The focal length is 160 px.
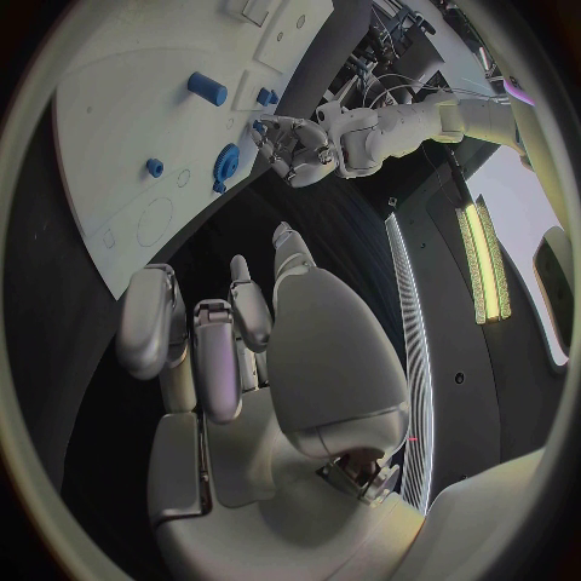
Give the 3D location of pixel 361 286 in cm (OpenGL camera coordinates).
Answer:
(64.3, 2.8, -130.3)

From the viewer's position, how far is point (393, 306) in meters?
1.713

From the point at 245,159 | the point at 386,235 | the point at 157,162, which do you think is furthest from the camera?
the point at 386,235

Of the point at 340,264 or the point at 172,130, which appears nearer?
the point at 172,130

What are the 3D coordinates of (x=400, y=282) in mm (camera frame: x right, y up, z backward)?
(1721, 93, -2103)

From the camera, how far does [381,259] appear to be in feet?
6.334

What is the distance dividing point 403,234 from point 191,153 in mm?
3162

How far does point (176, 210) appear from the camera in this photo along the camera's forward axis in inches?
8.17

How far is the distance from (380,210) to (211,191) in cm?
330.9

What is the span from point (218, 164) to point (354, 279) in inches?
48.46

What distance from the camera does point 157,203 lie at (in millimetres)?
162

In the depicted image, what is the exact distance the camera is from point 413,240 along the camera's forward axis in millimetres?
2148

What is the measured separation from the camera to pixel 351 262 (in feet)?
4.386

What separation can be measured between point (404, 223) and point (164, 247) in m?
3.341

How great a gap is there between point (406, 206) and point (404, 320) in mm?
1916

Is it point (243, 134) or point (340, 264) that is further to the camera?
point (340, 264)

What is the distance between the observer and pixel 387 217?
2778 millimetres

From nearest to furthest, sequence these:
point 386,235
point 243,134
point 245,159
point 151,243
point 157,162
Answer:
1. point 157,162
2. point 151,243
3. point 243,134
4. point 245,159
5. point 386,235

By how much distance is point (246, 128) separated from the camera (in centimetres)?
24.3

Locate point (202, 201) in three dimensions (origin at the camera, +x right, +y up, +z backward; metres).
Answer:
(-0.159, 0.136, -0.270)

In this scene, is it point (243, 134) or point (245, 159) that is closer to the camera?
point (243, 134)

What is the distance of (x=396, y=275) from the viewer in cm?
220.7

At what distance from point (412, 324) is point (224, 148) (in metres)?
2.310
